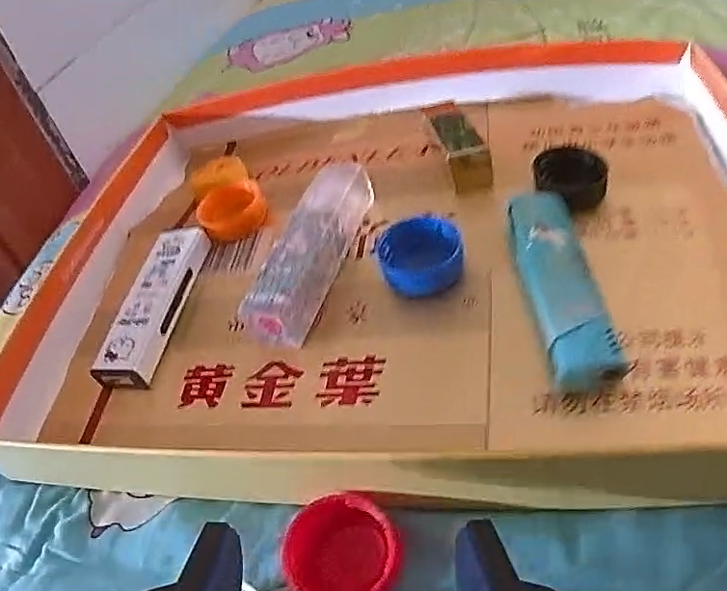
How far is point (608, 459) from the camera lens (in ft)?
0.395

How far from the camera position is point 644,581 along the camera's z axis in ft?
0.400

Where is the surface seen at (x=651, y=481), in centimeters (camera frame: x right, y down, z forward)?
(6.9, 4.2, 12.4)

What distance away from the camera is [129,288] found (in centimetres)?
26.2

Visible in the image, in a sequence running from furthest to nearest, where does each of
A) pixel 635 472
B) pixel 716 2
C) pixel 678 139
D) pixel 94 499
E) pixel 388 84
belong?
pixel 716 2 > pixel 388 84 > pixel 678 139 > pixel 94 499 > pixel 635 472

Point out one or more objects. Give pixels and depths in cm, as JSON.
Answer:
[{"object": "orange-rimmed cardboard tray", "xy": [649, 472], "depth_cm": 12.2}, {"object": "black cap", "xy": [569, 178], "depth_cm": 21.7}, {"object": "teal box", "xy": [562, 284], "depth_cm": 18.0}, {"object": "blue cap", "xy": [422, 257], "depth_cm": 21.4}, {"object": "red cap", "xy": [342, 551], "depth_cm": 14.5}, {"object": "white box", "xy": [152, 308], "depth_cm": 22.7}]

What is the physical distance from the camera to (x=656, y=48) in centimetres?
25.7

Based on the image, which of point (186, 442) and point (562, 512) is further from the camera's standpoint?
point (186, 442)

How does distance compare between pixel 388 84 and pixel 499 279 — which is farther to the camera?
pixel 388 84

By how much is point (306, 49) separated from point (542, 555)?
419 mm

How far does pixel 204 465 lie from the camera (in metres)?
0.151

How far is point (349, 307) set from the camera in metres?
0.214

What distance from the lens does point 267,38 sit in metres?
0.507

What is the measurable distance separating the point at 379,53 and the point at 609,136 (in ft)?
0.659

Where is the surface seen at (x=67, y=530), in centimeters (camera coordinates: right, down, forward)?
(-10.4, 7.9, 17.7)

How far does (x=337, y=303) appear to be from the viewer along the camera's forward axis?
217 millimetres

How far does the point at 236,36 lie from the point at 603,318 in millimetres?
506

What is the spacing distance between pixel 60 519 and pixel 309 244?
0.444ft
